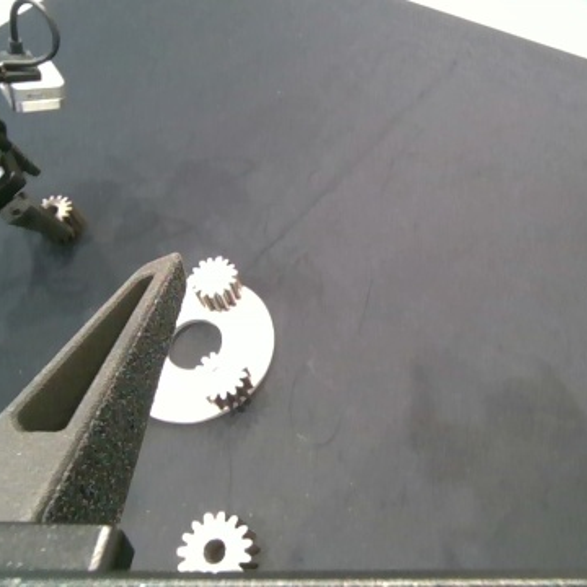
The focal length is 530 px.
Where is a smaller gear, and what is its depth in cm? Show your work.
Location: (220, 548)
Edges: (185, 542), (255, 542)
Apparent size = 255 − 185 = 70 px
Actual size ≈ 4.9 cm
Distance = focal length × actual size ÷ apparent size = 530 × 4.9 ÷ 70 = 37.1 cm
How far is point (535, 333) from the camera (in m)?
0.45
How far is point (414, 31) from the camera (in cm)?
68.3
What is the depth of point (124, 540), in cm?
6.5
